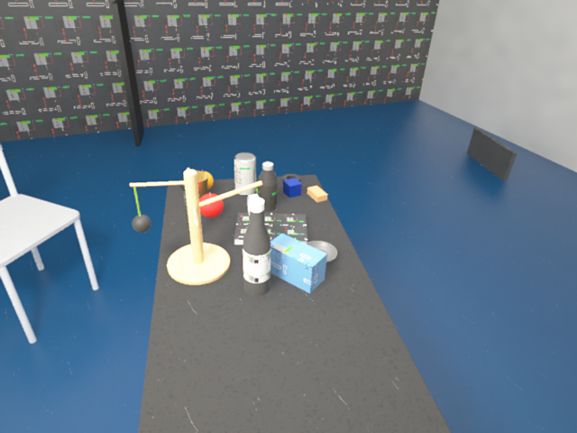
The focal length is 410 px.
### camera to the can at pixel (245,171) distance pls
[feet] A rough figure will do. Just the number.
4

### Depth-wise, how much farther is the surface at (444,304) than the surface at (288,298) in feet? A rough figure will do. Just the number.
4

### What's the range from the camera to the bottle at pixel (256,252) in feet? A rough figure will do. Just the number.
3

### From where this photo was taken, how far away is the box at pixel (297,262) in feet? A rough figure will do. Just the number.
3

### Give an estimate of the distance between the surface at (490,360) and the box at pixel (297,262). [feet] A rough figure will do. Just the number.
5

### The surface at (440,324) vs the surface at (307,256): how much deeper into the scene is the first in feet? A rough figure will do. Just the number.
4

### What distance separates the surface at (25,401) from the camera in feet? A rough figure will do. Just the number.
5

